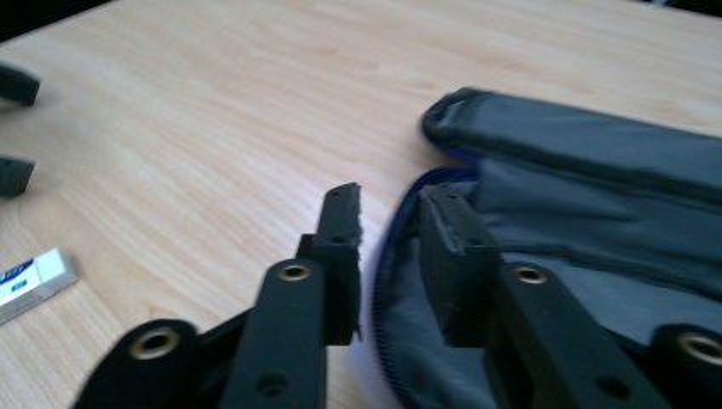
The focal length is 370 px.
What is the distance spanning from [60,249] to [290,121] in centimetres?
14.5

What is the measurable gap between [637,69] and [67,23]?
497 mm

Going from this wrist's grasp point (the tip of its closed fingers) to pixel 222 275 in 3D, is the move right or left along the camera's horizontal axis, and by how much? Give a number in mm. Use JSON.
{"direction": "left", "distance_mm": 74}

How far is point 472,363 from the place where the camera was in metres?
0.13

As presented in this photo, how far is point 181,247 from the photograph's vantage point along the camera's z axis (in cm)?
18.6

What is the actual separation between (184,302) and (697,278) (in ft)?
0.76

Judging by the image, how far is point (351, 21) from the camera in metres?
0.34

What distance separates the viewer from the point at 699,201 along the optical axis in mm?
170

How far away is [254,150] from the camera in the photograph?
230 mm

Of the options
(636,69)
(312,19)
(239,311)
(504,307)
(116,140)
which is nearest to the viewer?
(504,307)

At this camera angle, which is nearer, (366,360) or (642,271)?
(366,360)

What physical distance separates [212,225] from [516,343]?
169 millimetres

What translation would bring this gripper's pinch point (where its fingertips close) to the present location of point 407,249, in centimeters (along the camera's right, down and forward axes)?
(1.4, 1.5, 6.6)

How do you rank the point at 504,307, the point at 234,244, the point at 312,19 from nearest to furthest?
the point at 504,307
the point at 234,244
the point at 312,19

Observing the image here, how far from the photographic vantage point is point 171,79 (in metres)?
0.28

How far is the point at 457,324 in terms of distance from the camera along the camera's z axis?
7.8cm

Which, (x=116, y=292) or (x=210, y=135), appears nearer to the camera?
(x=116, y=292)

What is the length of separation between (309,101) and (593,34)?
0.25 meters

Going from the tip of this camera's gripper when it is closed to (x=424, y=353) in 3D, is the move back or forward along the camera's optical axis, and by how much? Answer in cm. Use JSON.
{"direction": "forward", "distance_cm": 2.6}

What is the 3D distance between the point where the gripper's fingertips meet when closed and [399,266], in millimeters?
64

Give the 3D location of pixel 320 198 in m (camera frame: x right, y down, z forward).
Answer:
(-0.022, -0.003, 0.205)

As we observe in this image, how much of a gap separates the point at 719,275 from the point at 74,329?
0.29m

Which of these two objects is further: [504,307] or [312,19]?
[312,19]

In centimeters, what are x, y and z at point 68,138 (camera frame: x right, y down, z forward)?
(-19.1, -4.3, 24.0)

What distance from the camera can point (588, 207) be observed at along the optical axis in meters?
0.18

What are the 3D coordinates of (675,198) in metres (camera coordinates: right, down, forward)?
(0.148, -0.003, 0.173)

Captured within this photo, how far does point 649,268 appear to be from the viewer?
17.1cm
